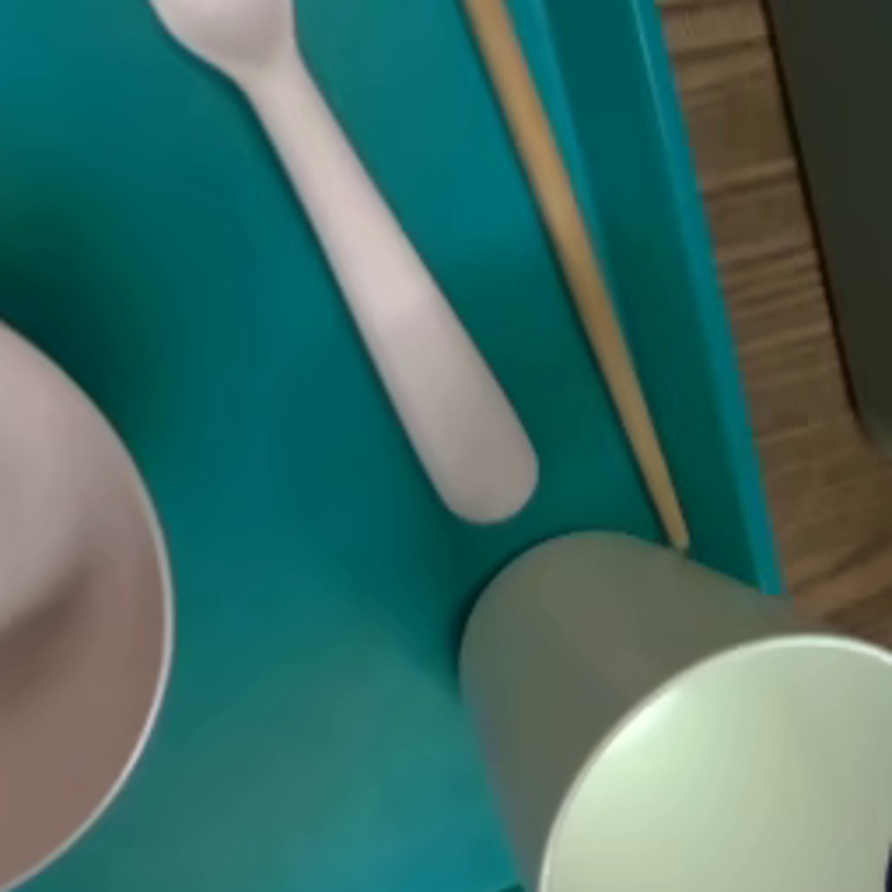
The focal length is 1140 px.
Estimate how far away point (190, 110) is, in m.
0.218
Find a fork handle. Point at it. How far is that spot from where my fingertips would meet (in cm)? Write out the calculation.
Where the fingertips would meet: pixel (339, 847), depth ≈ 9.5 cm
Fork handle: pixel (452, 404), depth ≈ 23.3 cm
Ahead = object depth − fingertip depth = 23.3 − 9.5 = 13.8 cm
Right of the fingertips ≈ 2.2 cm
Down from the fingertips ≈ -4.2 cm
Total distance = √(ahead² + right² + down²) = √(13.8² + 2.2² + (-4.2)²) = 14.6 cm
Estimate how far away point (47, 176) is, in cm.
21.7
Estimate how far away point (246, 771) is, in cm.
25.6
